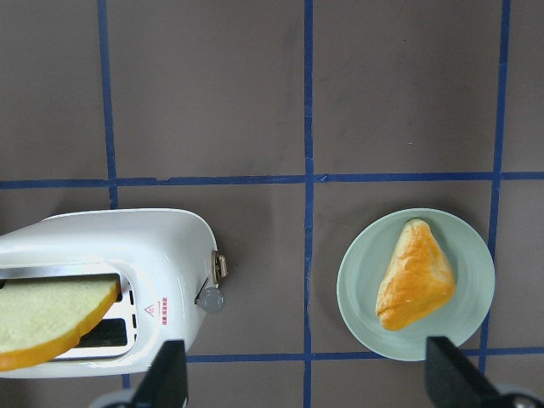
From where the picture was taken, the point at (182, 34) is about 465 millimeters away.
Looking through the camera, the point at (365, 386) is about 537 millimeters away.
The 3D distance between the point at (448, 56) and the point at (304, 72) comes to 175 millimeters.
